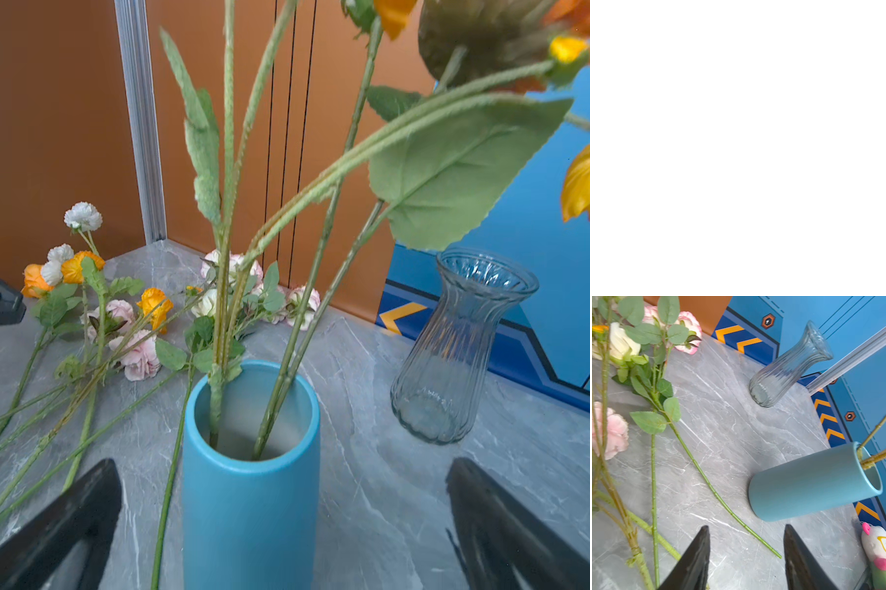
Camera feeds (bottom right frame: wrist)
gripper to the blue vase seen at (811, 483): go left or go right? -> My answer: right.
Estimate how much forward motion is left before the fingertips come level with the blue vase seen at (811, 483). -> Roughly 13.2 cm ahead of the tips.
